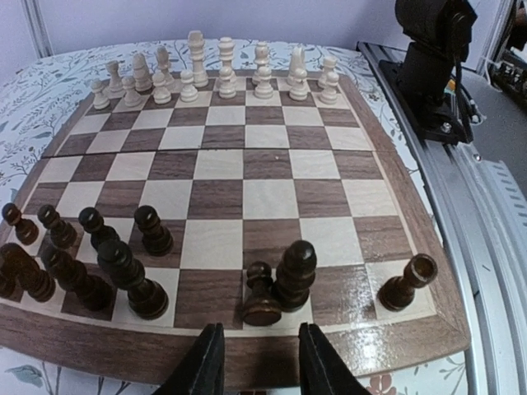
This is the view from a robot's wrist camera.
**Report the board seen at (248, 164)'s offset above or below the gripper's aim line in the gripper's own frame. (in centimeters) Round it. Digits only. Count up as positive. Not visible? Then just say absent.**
+3

